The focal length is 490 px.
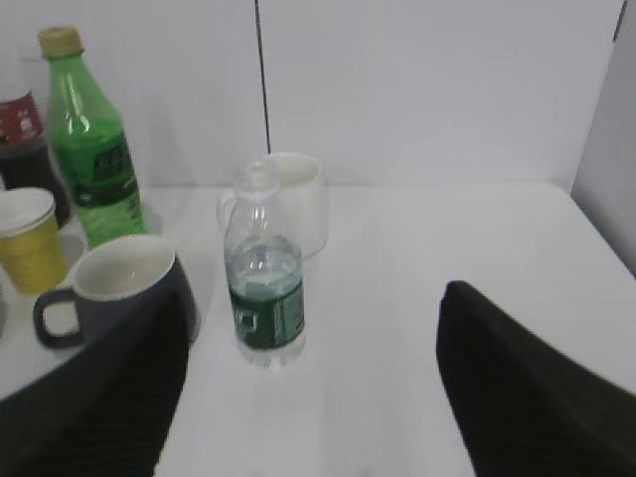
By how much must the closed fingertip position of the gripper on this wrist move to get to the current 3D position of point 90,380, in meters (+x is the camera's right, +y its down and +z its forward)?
(-0.036, 0.000, -0.041)

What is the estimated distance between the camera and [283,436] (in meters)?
0.340

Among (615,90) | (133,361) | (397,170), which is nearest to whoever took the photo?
(133,361)

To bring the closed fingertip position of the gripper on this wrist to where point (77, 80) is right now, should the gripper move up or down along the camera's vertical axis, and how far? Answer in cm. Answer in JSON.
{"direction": "up", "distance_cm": 14.1}

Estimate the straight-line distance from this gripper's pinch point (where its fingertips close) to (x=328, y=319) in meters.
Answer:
0.317

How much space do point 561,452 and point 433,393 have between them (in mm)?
319

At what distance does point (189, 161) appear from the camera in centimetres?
63.6

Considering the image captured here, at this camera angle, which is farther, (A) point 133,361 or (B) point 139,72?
(B) point 139,72

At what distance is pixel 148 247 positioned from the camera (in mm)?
409

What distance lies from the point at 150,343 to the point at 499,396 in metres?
0.067

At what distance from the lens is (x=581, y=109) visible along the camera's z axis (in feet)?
1.867

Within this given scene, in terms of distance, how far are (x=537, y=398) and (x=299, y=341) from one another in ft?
1.071

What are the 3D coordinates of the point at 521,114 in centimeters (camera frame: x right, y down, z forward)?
(23.6, -12.4, 57.7)

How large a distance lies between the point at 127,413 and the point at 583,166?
2.068 feet

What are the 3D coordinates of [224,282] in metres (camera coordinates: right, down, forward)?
(-0.094, 0.061, 0.475)

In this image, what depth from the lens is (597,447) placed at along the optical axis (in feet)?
0.190

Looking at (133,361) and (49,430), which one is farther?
(133,361)

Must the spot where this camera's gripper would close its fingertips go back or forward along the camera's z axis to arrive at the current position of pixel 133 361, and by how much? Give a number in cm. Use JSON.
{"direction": "back", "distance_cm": 3.0}

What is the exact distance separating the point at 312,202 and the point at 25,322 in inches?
11.02

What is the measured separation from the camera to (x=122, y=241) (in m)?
0.406

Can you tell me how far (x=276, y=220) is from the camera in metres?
0.338

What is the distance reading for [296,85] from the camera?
575 mm

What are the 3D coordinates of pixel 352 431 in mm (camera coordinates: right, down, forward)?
(22, 147, 341)

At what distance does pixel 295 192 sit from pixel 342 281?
98mm

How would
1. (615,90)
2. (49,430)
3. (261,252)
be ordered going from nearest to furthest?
1. (49,430)
2. (261,252)
3. (615,90)

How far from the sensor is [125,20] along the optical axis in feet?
1.787

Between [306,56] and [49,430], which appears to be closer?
[49,430]
